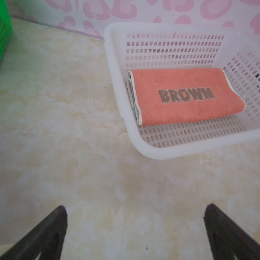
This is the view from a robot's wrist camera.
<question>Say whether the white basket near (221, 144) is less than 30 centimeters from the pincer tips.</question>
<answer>Yes.</answer>
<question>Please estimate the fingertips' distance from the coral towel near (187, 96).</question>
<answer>29.9 centimeters.</answer>
